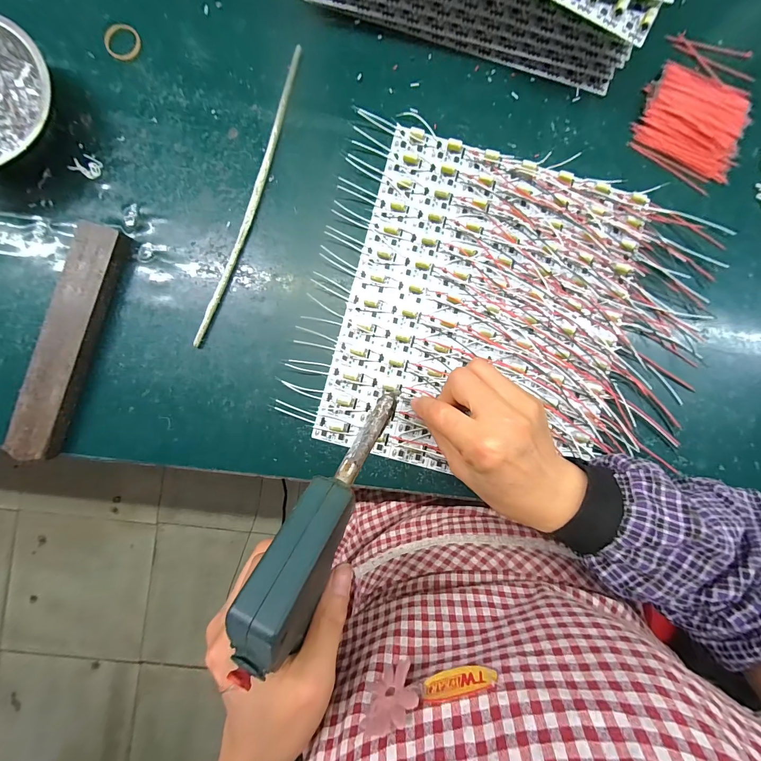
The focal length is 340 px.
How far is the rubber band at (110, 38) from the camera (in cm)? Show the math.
Endpoints: (122, 23), (122, 62)
Actual size ≈ 3.4 cm
Apparent size = 62 - 23 = 39 px
Distance from the camera = focal length · actual size / apparent size = 340 · 3.4 / 39 = 29.6 cm
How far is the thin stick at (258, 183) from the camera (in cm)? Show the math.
Endpoints: (302, 50), (198, 348)
Actual size ≈ 27.8 cm
Apparent size = √((302 - 198)² + (348 - 50)²) = 316 px
Distance from the camera = focal length · actual size / apparent size = 340 · 27.8 / 316 = 29.9 cm
